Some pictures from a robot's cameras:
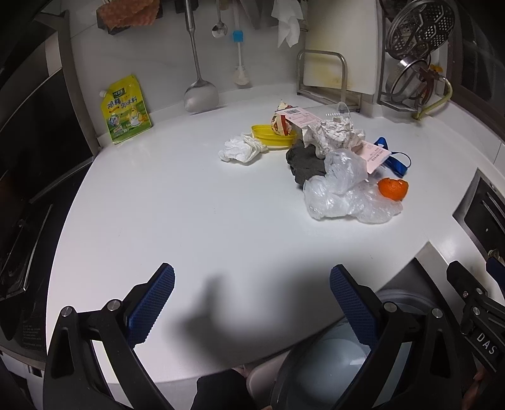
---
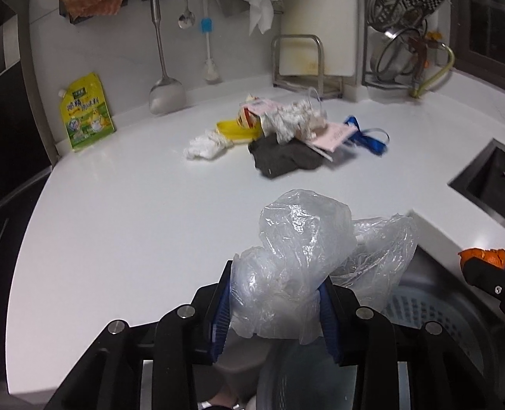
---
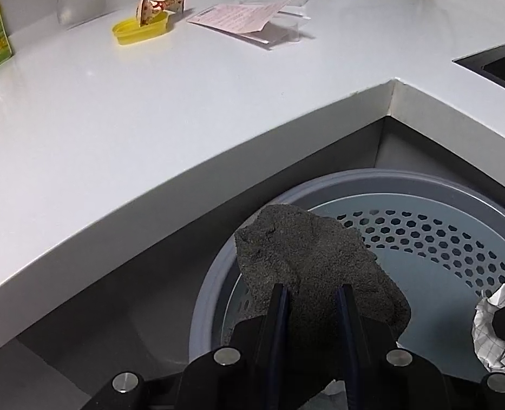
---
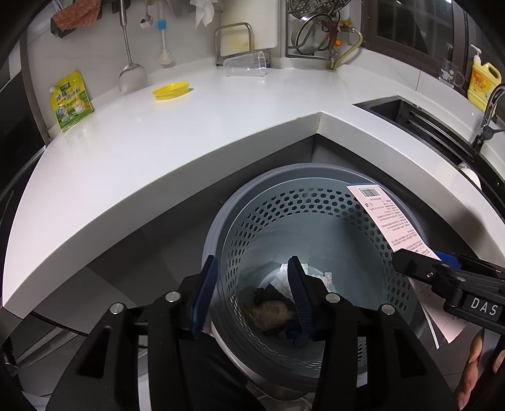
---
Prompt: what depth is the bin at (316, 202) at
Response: 28.8 centimetres

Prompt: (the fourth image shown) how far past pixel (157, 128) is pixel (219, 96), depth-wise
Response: 6.9 centimetres

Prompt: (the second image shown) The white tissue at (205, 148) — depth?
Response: 32.4 centimetres

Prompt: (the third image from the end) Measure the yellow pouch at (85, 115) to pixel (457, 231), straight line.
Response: 73.6 centimetres

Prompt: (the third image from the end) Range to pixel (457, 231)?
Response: 17.9 centimetres

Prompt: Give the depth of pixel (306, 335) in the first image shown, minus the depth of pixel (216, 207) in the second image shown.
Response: -12.9 centimetres

